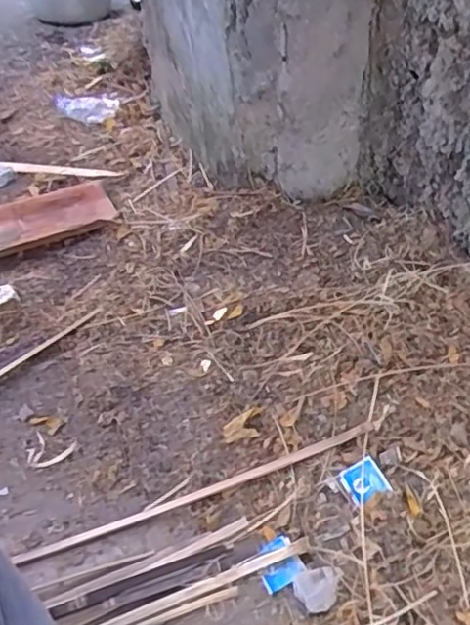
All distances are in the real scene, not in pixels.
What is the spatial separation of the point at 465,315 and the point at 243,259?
44.6cm

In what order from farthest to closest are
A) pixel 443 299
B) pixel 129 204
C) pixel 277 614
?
pixel 129 204 > pixel 443 299 > pixel 277 614

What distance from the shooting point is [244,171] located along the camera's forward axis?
4.633 feet

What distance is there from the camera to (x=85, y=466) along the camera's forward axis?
103.2 cm

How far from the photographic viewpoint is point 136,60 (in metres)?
1.917

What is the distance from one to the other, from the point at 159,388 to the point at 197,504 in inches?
9.34

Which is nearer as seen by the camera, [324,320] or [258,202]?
[324,320]

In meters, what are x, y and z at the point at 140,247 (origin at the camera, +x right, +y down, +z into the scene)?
(-0.203, -0.141, 1.385)

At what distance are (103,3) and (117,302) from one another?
4.771 feet

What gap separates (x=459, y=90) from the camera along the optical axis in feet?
3.513

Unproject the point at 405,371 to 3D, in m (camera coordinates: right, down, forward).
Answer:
(0.288, 0.100, 1.064)

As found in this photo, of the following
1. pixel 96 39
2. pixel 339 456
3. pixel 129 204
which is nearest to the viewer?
pixel 339 456

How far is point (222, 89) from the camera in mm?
1347

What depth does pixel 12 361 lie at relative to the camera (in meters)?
1.203

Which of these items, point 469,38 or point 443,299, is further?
point 443,299

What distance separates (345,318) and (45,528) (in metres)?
0.585

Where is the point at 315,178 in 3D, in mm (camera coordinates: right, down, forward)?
(177, -297, 1382)

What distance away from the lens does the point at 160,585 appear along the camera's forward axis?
87.7cm

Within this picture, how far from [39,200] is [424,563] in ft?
3.862

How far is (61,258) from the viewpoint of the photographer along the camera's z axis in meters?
1.412

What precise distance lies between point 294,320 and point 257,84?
47.0cm

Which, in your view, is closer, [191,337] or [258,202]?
[191,337]

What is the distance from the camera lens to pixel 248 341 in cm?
115.8
